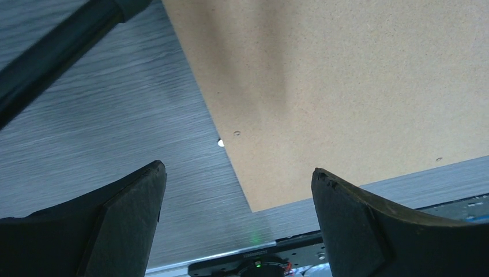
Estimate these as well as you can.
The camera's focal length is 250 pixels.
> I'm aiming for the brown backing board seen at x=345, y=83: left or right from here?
right
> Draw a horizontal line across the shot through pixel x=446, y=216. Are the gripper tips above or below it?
above
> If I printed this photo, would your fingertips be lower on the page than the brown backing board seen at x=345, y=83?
yes
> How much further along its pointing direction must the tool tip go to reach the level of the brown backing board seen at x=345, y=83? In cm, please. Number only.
6.2
